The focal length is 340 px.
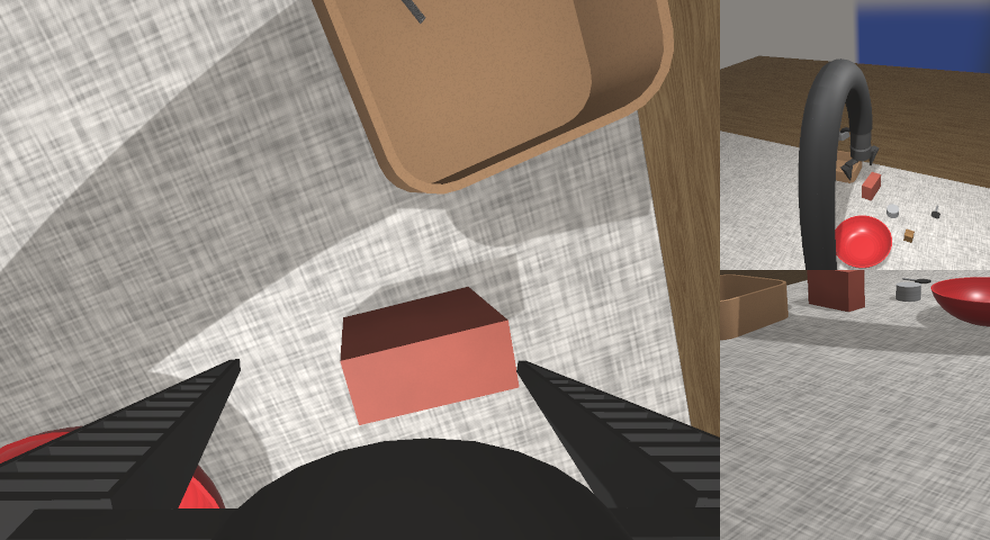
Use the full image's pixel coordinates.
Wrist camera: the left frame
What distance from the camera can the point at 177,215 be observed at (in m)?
0.204

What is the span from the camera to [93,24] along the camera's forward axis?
18.1 cm

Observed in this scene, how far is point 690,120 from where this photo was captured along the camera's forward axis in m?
0.982

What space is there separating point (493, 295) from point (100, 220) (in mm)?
245

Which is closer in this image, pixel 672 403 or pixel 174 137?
pixel 174 137

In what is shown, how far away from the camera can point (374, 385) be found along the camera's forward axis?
16.8 cm

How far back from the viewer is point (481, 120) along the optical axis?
193 mm

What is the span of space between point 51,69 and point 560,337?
34.0 centimetres

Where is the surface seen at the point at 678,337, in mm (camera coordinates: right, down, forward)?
(1060, 226, 1139)

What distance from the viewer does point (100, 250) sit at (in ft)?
0.682

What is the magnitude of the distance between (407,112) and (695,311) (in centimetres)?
143.4

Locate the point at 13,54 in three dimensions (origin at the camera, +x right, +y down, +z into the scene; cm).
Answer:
(-18.5, -11.5, 18.3)

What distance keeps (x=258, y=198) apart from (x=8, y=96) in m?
0.143

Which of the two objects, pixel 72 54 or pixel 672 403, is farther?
pixel 672 403

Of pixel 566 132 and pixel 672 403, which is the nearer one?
pixel 566 132

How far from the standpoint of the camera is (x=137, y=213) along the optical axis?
20.3cm

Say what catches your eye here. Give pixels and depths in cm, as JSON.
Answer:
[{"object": "bolt", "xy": [414, 10], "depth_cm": 17.4}, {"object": "block", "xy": [425, 355], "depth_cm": 16.5}, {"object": "tray", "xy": [490, 77], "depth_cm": 18.8}]

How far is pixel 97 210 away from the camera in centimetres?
20.3
